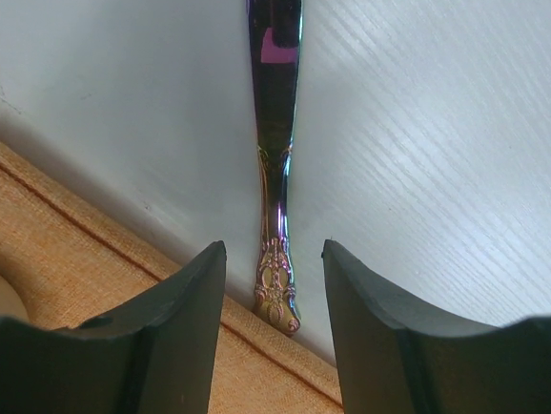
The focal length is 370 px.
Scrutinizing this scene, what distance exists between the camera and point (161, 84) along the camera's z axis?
14.2cm

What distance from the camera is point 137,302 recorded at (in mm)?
87

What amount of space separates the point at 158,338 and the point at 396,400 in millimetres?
43

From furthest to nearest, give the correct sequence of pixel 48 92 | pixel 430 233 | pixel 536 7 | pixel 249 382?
1. pixel 249 382
2. pixel 430 233
3. pixel 48 92
4. pixel 536 7

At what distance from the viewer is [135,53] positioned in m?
0.138

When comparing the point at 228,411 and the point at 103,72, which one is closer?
the point at 103,72

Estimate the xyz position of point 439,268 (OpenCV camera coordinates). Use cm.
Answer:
(7.8, 2.9, 17.6)

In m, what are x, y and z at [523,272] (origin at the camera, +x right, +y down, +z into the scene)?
(0.118, 0.031, 0.175)

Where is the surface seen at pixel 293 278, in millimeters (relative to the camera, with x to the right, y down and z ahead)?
(8, 34, 179)

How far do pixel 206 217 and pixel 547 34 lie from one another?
148mm

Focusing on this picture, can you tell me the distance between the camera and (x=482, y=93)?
0.139m

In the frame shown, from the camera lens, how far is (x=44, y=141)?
6.07 inches

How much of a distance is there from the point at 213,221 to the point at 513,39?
0.445 ft

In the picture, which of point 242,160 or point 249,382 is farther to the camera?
point 249,382

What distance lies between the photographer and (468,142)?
0.147 metres

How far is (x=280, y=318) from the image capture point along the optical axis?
0.618 feet

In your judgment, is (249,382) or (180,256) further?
(249,382)

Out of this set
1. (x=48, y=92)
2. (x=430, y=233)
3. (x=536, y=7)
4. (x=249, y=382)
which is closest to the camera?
(x=536, y=7)

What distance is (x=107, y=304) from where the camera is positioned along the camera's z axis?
0.189 m

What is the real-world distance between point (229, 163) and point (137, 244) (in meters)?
0.053

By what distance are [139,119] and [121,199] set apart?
0.126 feet

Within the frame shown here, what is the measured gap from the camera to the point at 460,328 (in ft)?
0.213

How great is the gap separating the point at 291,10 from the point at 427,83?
5.7cm
